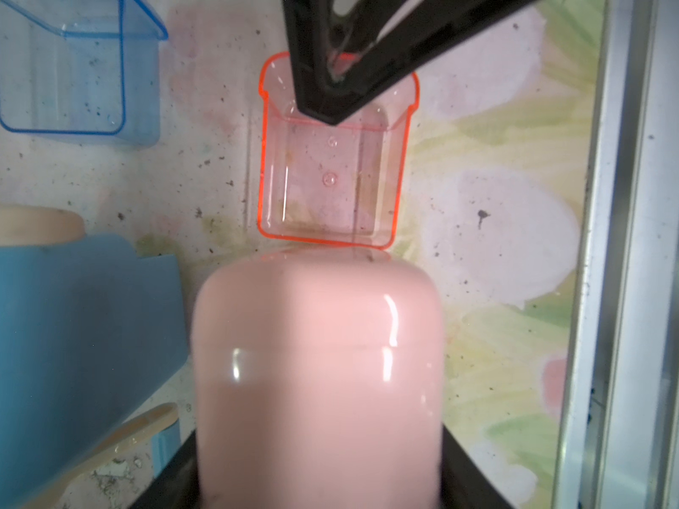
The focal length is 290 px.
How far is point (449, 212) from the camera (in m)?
0.13
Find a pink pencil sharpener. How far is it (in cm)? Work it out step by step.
Pixel: (315, 353)
Edge pixels: (195, 377), (443, 377)
Apparent span = 443 - 195 = 248 px
Physical span: about 5.0 cm
Depth = focal length * physical span / apparent span = 290 * 5.0 / 248 = 5.8 cm
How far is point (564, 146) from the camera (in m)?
0.13
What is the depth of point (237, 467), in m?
0.06
